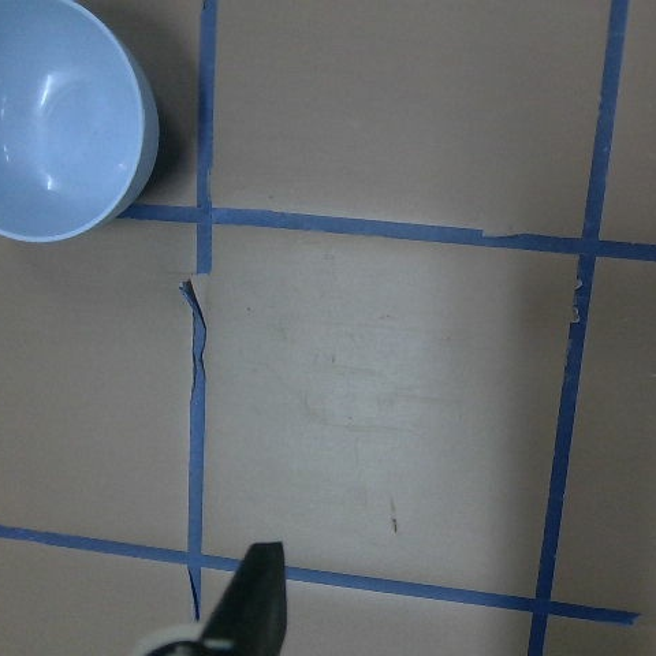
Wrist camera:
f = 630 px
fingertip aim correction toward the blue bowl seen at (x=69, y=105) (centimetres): left: 23.5; up: 17.0
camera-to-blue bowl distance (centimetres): 39.3
